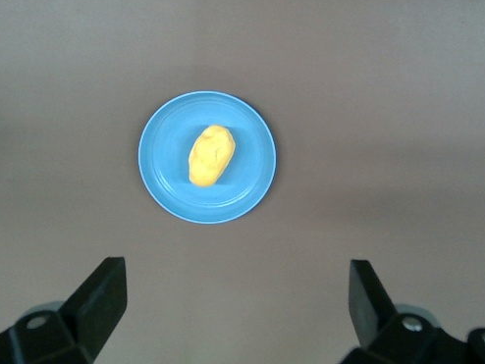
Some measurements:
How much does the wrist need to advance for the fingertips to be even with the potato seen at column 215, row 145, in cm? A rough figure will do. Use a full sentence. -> The fingertips would draw level with the potato seen at column 215, row 145 after a forward move of 35 centimeters.
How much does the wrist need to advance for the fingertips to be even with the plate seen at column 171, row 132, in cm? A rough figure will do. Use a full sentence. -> The fingertips would draw level with the plate seen at column 171, row 132 after a forward move of 40 centimeters.
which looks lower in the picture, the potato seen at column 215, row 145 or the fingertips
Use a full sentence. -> In the picture, the fingertips appear lower than the potato seen at column 215, row 145.
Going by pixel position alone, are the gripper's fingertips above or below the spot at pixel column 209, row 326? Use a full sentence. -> The gripper's fingertips appear above the spot at pixel column 209, row 326 in the image.
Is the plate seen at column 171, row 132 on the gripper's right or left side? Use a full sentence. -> Relative to the gripper, the plate seen at column 171, row 132 is on the left.
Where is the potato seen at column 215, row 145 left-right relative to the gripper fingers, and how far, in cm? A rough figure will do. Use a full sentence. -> The arm's lateral step to align the jaws with the potato seen at column 215, row 145 is 5 centimeters left.
